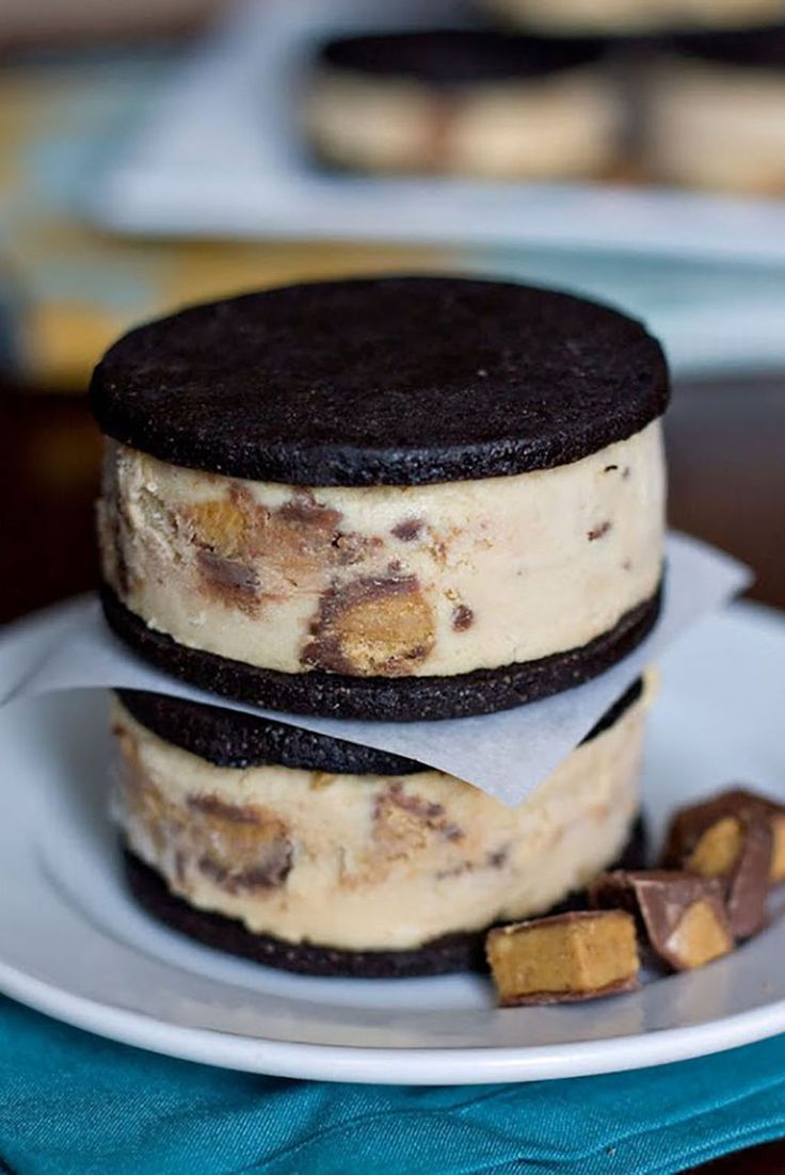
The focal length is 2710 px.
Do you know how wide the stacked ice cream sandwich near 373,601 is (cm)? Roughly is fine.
7

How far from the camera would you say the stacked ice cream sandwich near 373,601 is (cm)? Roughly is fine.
34

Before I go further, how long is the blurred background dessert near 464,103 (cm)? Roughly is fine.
7

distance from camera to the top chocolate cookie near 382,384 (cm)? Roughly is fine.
35

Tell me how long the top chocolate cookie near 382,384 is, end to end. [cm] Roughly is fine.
7

